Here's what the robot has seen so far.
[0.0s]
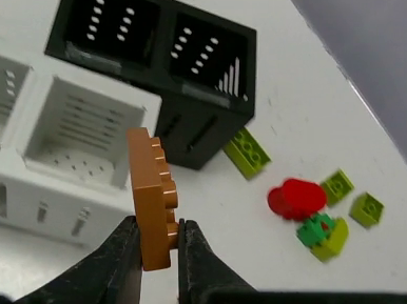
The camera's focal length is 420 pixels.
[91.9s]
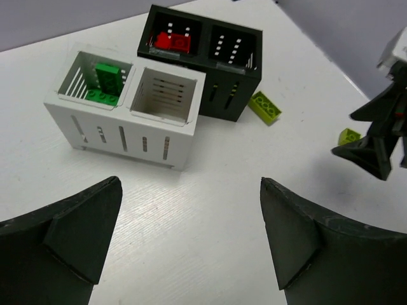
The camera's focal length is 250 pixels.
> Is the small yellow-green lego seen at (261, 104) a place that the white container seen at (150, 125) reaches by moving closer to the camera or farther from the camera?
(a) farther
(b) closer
(a) farther
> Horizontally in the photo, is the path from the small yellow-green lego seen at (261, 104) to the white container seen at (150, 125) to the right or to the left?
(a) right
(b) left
(b) left
